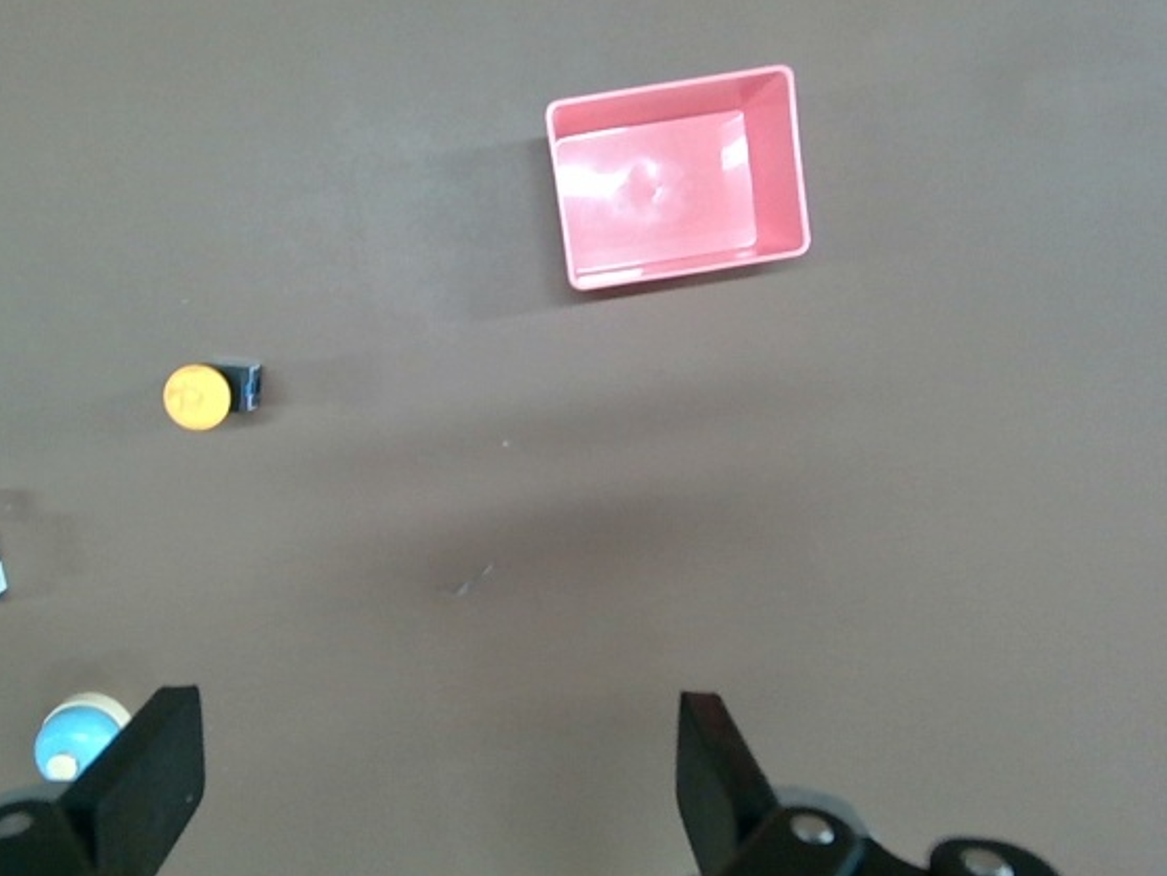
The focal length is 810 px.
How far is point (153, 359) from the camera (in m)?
0.55
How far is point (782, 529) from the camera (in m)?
0.57
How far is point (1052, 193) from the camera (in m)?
0.54
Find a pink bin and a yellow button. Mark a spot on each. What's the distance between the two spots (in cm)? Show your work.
Pink bin: at (679, 174), depth: about 53.6 cm
Yellow button: at (195, 395), depth: about 46.8 cm
Difference in the image plane: about 33.0 cm
Depth difference = 53.6 - 46.8 = 6.8 cm
Total distance = sqrt(difference in the image plane^2 + depth difference^2) = sqrt(33.0^2 + 6.8^2) = 33.7 cm
